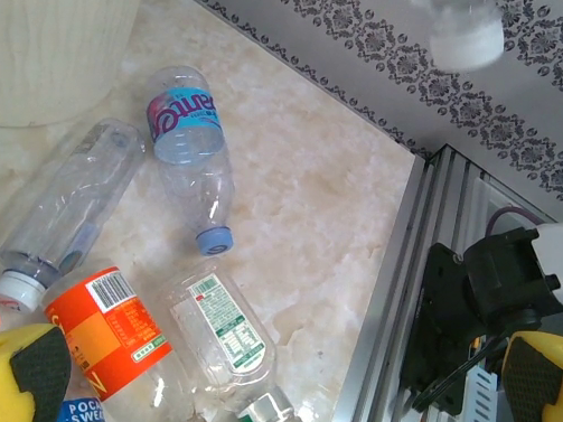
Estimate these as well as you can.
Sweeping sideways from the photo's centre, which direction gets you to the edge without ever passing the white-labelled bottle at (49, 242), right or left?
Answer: right
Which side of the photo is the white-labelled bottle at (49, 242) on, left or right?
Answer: left
